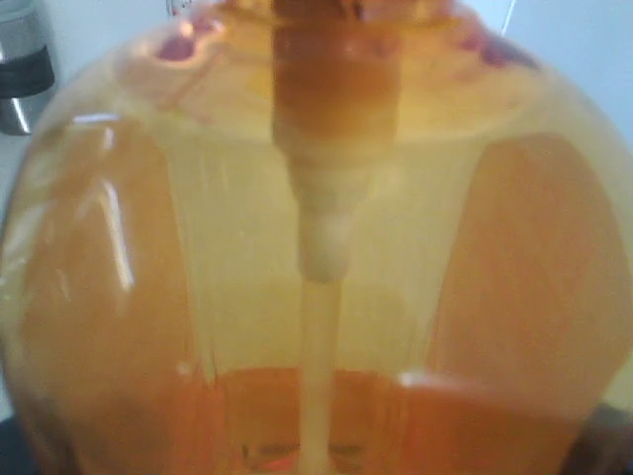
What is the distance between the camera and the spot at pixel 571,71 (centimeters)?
roughly 58.7 centimeters
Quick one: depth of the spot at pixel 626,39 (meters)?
roughly 0.512 meters
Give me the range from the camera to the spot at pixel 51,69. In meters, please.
roughly 0.568 meters
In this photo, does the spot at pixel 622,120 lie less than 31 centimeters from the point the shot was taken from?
no
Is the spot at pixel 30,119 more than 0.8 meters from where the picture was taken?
no
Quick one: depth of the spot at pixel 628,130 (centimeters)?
roughly 51.7 centimeters
